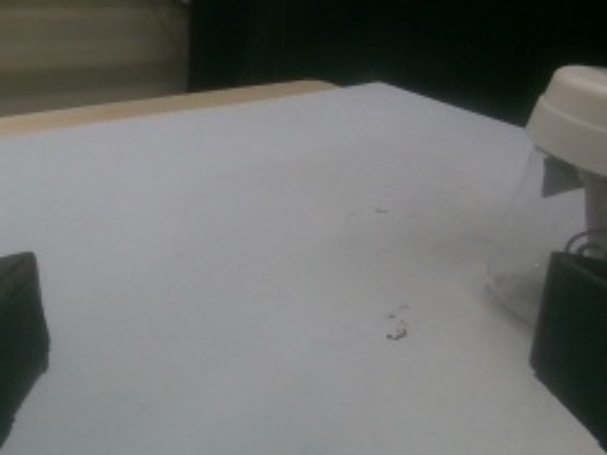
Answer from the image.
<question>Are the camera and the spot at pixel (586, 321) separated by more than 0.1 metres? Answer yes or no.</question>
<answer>no</answer>
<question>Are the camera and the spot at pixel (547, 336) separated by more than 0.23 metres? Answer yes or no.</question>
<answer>no</answer>
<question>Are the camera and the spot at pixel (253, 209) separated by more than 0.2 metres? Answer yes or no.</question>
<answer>yes</answer>
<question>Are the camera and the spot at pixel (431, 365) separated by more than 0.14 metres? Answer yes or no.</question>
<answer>yes</answer>
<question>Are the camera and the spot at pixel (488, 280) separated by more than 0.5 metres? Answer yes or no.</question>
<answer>no</answer>
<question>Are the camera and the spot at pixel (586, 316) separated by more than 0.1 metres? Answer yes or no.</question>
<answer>no</answer>
